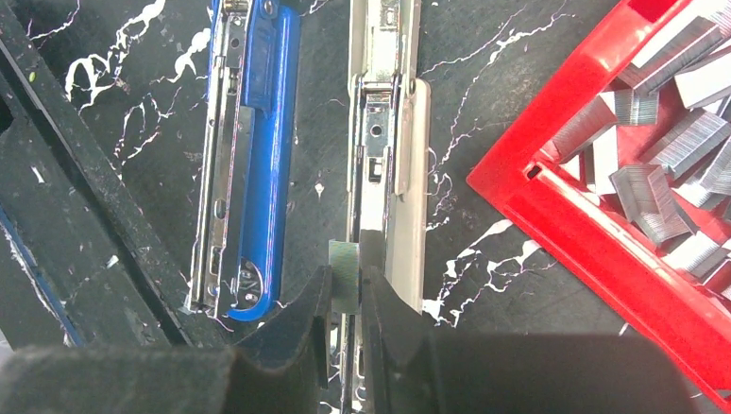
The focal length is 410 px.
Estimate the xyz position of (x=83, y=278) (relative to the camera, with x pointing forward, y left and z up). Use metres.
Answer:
(0.250, 0.177, -0.045)

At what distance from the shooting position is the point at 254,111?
0.18 metres

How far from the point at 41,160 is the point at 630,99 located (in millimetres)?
316

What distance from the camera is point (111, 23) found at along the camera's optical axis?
0.22 meters

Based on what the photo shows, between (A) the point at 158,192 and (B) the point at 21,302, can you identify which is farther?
(B) the point at 21,302

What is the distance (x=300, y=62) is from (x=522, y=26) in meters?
0.10

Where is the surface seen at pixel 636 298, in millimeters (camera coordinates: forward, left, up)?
(132, -86, -29)

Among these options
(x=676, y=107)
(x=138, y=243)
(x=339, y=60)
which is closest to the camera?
(x=676, y=107)

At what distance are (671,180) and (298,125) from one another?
0.15 meters

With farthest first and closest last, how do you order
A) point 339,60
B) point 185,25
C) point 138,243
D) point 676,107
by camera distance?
point 138,243 → point 185,25 → point 339,60 → point 676,107

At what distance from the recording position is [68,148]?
0.24m

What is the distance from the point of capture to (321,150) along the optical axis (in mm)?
192

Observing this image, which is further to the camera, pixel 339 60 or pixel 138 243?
pixel 138 243

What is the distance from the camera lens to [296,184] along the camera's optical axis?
198 mm

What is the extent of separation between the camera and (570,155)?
15.2 cm

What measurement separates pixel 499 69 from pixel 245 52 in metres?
0.10

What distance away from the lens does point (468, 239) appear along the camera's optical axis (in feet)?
0.58

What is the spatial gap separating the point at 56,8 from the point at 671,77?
303mm

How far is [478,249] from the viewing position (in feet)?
0.58

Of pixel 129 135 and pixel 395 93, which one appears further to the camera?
pixel 129 135

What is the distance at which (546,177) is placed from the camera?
0.12m

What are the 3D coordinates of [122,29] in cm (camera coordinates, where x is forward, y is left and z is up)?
(21.6, 13.2, 9.6)

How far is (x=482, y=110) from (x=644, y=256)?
81mm
